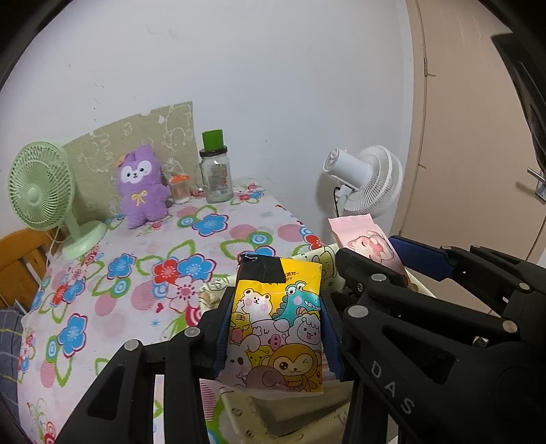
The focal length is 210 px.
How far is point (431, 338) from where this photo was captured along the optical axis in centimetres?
4.2

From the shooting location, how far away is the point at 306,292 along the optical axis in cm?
10.3

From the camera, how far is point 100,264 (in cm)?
34.3

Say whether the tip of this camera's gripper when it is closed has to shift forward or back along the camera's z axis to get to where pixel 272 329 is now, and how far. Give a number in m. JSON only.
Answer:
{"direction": "back", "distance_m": 0.038}

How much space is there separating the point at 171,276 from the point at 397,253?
0.329m

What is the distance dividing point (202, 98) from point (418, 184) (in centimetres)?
108.1

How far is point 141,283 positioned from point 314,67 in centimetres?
81.3

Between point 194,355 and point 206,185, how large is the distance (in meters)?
0.492

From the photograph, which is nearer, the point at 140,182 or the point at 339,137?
the point at 140,182

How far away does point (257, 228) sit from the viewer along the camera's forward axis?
1.413 feet

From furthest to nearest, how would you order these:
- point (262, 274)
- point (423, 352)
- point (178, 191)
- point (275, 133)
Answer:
point (275, 133) > point (178, 191) > point (262, 274) > point (423, 352)

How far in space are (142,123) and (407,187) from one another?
4.121 ft

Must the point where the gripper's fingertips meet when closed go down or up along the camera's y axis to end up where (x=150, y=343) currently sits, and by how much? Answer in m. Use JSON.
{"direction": "down", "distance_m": 0.104}

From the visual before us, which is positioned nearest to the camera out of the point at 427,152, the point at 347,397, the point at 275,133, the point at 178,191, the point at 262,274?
the point at 262,274

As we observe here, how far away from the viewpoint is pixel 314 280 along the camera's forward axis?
10.8 cm

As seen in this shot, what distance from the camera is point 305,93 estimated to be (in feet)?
1.960

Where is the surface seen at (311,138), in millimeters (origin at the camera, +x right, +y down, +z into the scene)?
(134, -369, 706)

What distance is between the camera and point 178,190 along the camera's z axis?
526mm

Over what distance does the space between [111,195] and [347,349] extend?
0.707m

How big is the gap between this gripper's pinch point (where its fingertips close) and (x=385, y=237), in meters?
0.088

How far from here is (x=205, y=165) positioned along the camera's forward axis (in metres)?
0.476

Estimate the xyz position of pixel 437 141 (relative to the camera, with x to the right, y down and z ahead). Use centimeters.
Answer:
(79.2, -47.4, 71.0)

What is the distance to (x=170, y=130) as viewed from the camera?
1.620ft

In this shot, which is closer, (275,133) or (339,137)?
(275,133)

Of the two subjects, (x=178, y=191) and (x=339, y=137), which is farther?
(x=339, y=137)

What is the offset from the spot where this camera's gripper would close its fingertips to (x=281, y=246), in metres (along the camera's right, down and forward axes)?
(0.012, -0.020, 0.248)

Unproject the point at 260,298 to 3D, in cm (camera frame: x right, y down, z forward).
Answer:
(-0.7, 3.0, 10.2)
